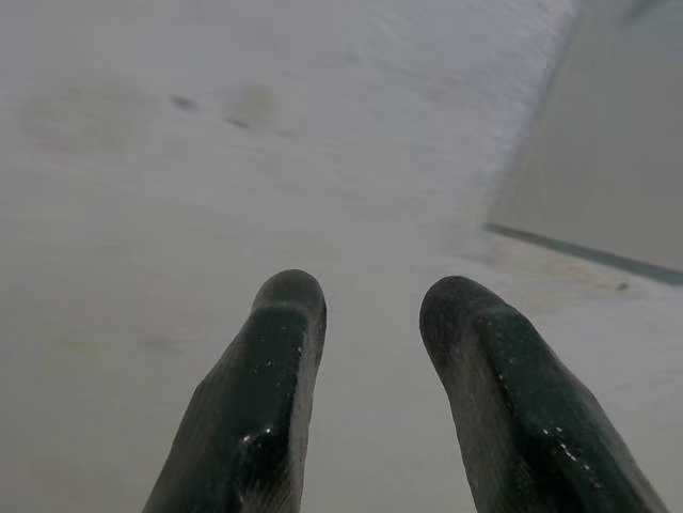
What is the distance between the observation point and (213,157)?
0.921 feet

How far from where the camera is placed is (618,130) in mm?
245

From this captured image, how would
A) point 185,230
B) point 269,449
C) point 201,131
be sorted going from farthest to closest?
point 185,230 → point 201,131 → point 269,449

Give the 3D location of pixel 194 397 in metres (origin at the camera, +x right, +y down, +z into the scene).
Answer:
(-0.023, 0.021, 0.065)

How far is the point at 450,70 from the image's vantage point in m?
0.242

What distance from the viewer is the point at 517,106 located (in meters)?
0.247

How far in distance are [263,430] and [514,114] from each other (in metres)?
0.243

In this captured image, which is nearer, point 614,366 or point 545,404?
point 545,404

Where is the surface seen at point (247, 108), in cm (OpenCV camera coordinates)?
(-6.1, -8.8, 26.4)

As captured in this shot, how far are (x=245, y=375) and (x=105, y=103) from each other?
275 millimetres

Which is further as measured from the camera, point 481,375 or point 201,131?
point 201,131

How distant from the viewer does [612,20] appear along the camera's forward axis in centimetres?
22.1

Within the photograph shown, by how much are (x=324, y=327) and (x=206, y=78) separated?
217 millimetres

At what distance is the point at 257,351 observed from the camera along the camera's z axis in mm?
66

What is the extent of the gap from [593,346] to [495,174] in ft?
0.508

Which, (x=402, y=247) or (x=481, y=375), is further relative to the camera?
(x=402, y=247)

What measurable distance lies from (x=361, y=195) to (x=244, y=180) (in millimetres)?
77

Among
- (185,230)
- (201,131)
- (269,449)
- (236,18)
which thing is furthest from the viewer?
(185,230)

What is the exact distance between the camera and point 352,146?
26.7 centimetres

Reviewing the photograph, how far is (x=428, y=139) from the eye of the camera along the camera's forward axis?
261mm

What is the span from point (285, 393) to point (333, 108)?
0.224m

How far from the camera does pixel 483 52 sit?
9.31 inches

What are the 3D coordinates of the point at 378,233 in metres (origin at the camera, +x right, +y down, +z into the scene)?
(0.021, -0.014, 0.292)
